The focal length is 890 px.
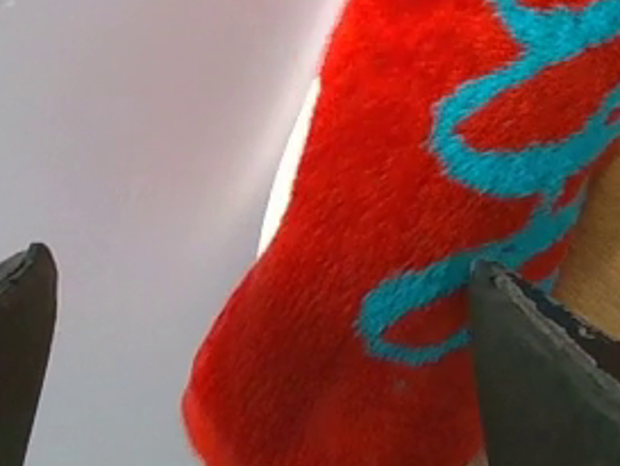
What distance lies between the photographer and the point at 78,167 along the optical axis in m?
0.198

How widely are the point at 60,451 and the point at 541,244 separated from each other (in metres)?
0.148

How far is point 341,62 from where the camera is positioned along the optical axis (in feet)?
0.503

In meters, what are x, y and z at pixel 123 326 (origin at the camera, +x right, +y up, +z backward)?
(-0.047, -0.023, -0.227)

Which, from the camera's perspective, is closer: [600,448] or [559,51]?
[600,448]

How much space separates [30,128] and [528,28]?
0.349 feet

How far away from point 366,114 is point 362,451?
0.059 m

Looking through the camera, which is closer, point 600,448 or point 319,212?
point 600,448

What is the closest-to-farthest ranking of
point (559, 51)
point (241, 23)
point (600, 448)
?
point (600, 448), point (559, 51), point (241, 23)

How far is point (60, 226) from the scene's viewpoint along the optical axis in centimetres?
20.4

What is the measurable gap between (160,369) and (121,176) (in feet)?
0.202

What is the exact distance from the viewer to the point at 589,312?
6.86 inches

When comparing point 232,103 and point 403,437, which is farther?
point 232,103

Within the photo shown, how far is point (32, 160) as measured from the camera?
0.192 meters

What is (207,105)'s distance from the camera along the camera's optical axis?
0.206 metres

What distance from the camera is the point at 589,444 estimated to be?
9.2 centimetres

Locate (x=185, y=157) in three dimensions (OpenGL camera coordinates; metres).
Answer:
(-0.030, 0.018, -0.210)

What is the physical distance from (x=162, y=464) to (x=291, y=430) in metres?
0.114

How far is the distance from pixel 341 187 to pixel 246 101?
68 millimetres

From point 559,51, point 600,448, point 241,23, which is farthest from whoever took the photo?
point 241,23

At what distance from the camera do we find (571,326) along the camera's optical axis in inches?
4.52

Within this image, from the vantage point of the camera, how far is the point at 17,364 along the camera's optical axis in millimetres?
131

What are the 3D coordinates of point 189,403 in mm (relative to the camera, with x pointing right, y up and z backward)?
(-22, -31, -166)
